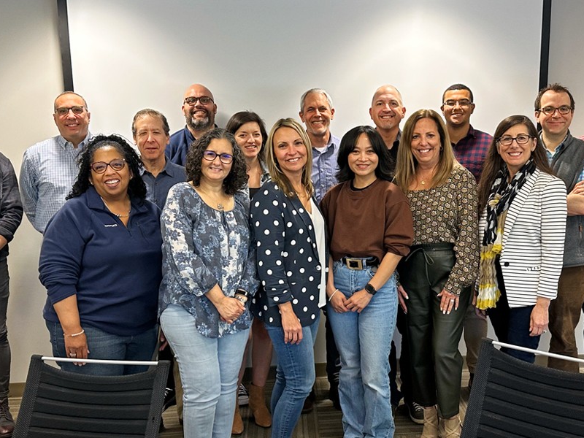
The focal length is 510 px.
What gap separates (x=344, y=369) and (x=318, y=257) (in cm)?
58

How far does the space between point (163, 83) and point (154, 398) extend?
86.0 inches

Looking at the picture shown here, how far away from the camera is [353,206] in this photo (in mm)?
2238

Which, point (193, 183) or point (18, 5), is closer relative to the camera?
point (193, 183)

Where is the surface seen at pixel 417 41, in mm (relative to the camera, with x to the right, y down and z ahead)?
(799, -1128, 3242)

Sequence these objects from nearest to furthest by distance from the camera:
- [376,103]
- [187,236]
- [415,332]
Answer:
[187,236] → [415,332] → [376,103]

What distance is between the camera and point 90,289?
195 centimetres

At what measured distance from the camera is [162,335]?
2623 millimetres

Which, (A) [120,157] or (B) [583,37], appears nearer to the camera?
(A) [120,157]

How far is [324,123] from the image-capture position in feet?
9.85

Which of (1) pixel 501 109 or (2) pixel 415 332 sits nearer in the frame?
(2) pixel 415 332

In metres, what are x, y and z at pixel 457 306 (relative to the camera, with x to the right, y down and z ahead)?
(0.75, 0.39, 2.31)

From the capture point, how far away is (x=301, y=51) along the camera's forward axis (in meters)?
3.21

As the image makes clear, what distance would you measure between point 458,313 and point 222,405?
1.13 metres

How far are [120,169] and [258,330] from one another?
1.20m

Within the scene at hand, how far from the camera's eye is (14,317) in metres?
3.24

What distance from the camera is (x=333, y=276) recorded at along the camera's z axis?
2.27 meters

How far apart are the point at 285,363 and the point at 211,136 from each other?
99cm

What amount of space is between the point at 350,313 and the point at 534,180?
3.26 feet

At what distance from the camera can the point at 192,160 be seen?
2.01 metres

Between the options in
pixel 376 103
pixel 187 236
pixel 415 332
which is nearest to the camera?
pixel 187 236

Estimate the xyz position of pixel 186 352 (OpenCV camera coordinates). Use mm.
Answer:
(-402, 510, 1937)

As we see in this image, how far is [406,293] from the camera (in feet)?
7.93
